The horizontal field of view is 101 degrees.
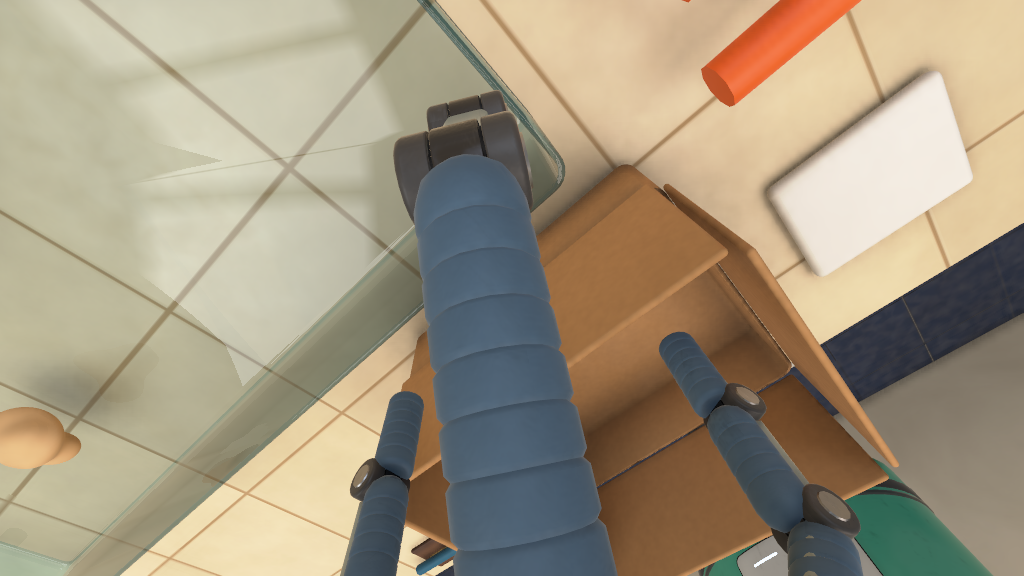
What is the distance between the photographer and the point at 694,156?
297 mm

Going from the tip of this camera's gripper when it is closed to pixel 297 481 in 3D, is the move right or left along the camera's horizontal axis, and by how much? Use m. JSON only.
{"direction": "left", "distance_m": 0.226}

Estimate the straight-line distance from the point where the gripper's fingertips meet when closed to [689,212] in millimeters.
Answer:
109

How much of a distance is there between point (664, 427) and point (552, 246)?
0.201 meters

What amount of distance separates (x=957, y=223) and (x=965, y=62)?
128 millimetres

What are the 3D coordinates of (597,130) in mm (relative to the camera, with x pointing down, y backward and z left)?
(-105, -284, -57)

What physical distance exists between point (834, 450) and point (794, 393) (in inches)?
1.89

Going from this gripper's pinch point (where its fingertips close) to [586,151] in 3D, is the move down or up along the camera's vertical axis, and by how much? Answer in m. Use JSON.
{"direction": "up", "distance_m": 0.102}

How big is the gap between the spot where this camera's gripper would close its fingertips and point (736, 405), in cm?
8.6

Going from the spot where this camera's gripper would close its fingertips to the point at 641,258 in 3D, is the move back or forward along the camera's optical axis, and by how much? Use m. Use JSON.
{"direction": "forward", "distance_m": 0.022}

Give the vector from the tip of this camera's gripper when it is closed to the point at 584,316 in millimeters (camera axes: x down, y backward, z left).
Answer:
(5, -25, -30)

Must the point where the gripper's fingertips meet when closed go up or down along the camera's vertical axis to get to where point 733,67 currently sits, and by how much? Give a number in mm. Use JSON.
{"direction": "up", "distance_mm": 115}

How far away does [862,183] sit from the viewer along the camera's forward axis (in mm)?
303

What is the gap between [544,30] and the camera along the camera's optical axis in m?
0.253

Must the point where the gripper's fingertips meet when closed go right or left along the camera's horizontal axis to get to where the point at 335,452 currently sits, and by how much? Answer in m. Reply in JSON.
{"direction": "left", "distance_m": 0.179}

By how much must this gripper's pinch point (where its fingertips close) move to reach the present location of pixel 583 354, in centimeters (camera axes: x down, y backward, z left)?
(2.0, -1.0, -2.7)

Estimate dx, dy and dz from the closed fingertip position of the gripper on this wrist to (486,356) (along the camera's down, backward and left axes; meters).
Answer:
(-0.002, 0.132, 0.007)

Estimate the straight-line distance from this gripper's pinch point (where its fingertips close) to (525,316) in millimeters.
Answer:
130

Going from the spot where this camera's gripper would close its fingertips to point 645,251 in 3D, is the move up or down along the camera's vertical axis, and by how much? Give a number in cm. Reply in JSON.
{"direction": "up", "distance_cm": 2.6}

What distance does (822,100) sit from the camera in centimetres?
28.4
